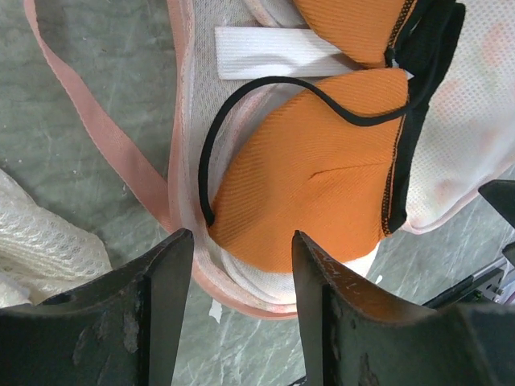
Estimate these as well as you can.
Q1. To get my fingers lined up with the pink strap, which way and how far do I move sideways?
A: left 57 mm
B: right 57 mm
A1. A

Q2. How deep is the pink strap relative to the fingertips, in the gripper's pointing direction?
A: 69 mm
B: 35 mm
C: 136 mm
A2. B

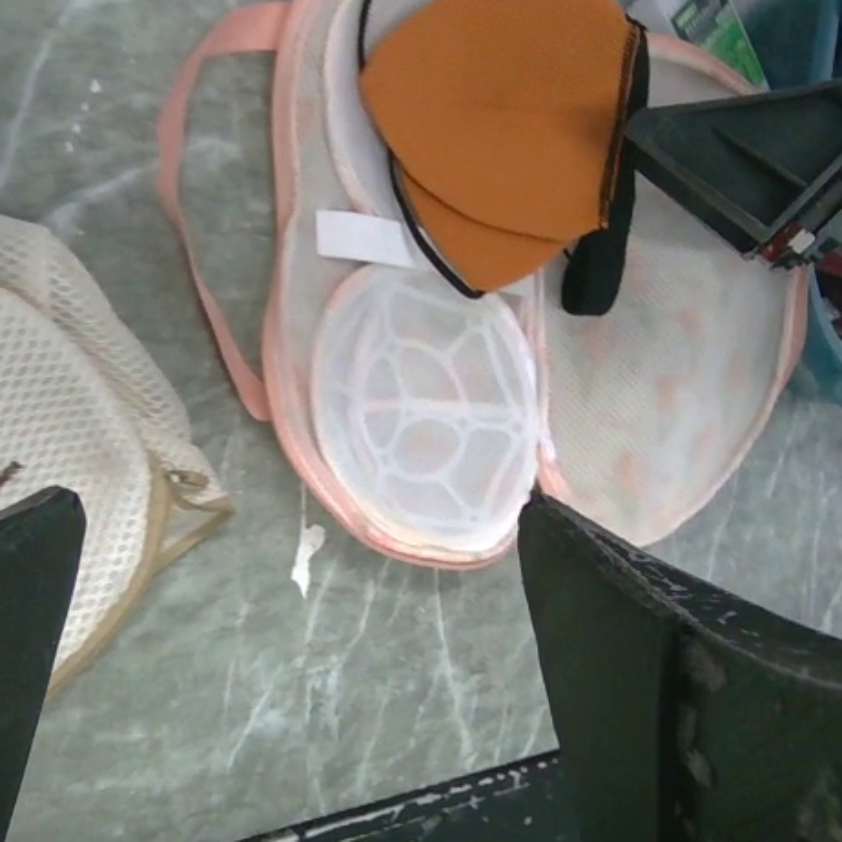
Q3. To get my fingers lined up with the pink strap, which way and how far do I move sideways?
A: right 34 mm
B: left 34 mm
A3. B

Q4. How deep is the bag at (607, 407) relative to the fingertips, in the gripper's pointing direction?
A: 92 mm
B: 211 mm
C: 139 mm
A4. B

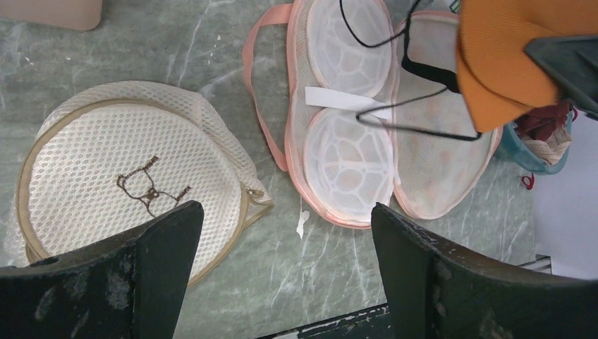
Q5. To get my fingers lined up with the bag at (137, 151), which way and how far do I move sideways?
A: right 126 mm
B: left 126 mm
A5. B

Q6. How deep is the pink strap relative to the fingertips, in the gripper's pointing direction?
A: 282 mm
B: 581 mm
C: 1197 mm
D: 2464 mm
A6. A

